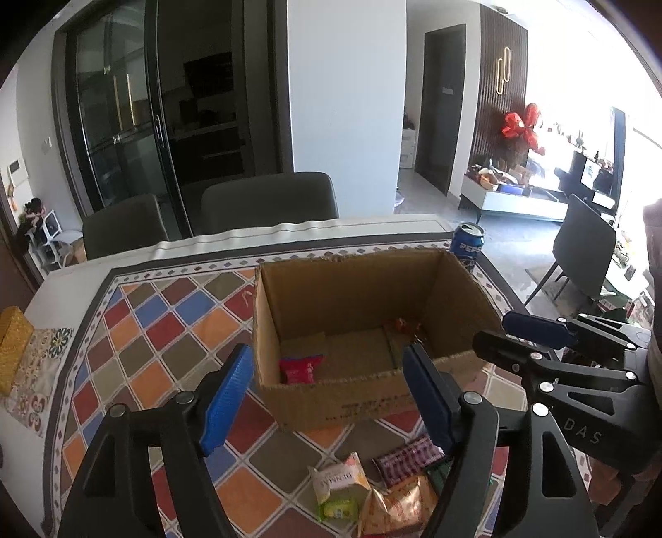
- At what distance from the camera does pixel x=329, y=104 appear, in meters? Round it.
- Its depth is about 1.03 meters.
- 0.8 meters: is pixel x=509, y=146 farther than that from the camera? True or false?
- True
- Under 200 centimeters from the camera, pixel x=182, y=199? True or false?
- True
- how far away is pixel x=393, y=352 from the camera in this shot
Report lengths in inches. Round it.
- Depth: 14 inches.
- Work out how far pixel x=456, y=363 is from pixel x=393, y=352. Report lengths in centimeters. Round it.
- That's roughly 16 centimeters.
